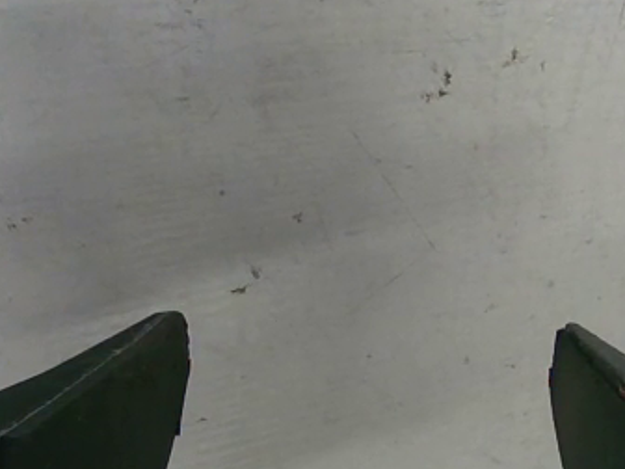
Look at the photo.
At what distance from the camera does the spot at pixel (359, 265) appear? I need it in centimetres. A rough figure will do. The depth is 22 cm.
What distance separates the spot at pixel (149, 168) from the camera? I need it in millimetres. Roughly 192 mm.
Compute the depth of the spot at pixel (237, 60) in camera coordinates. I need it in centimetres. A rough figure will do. That's 19 cm.
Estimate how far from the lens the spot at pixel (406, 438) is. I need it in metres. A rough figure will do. Approximately 0.24 m.
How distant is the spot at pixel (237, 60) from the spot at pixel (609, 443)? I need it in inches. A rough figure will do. It's about 5 in.
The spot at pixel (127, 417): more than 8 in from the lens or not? no
